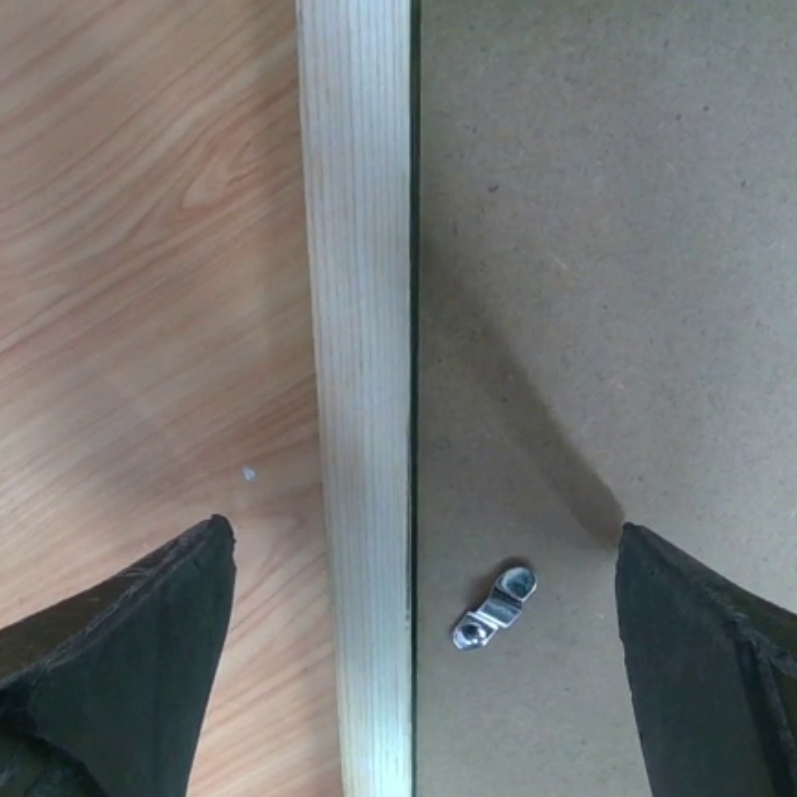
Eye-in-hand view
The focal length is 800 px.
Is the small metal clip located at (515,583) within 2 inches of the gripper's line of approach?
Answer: Yes
